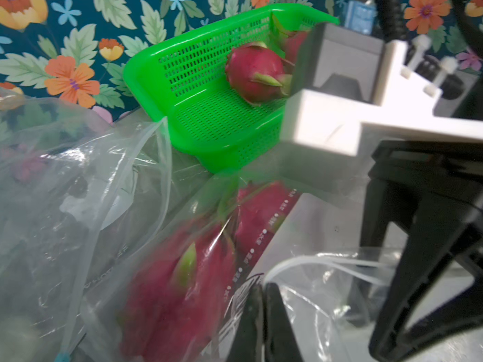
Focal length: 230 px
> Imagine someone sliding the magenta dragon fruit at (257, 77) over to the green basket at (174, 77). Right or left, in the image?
left
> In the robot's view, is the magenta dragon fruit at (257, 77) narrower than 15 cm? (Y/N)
Y
